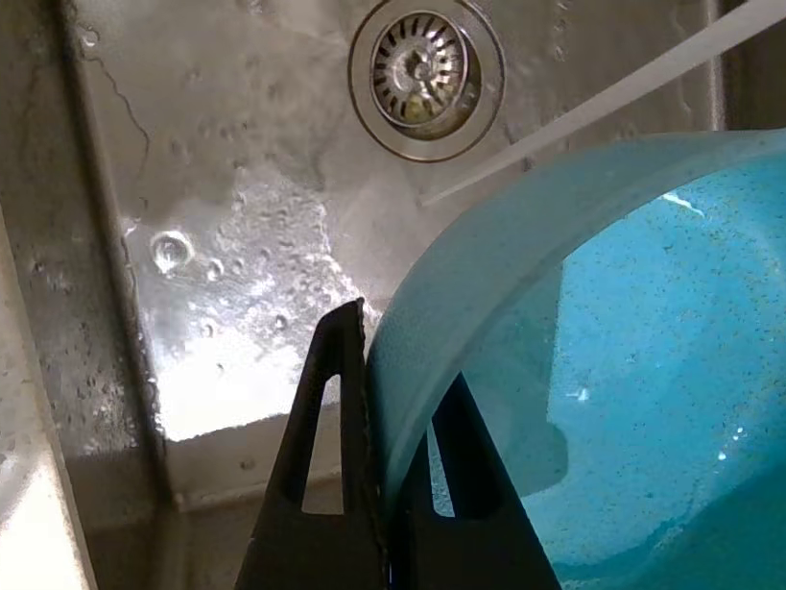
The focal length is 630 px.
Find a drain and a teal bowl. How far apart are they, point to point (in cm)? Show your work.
Drain: pixel (425, 97), depth: about 44.1 cm
Teal bowl: pixel (664, 301), depth: about 13.4 cm
Gap across the image: about 17.2 cm
Depth gap = 44.1 - 13.4 = 30.7 cm
Total distance = sqrt(gap across the image^2 + depth gap^2) = sqrt(17.2^2 + 30.7^2) = 35.2 cm
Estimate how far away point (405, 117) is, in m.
0.44
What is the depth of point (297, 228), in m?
0.43
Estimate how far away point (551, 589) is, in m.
0.07
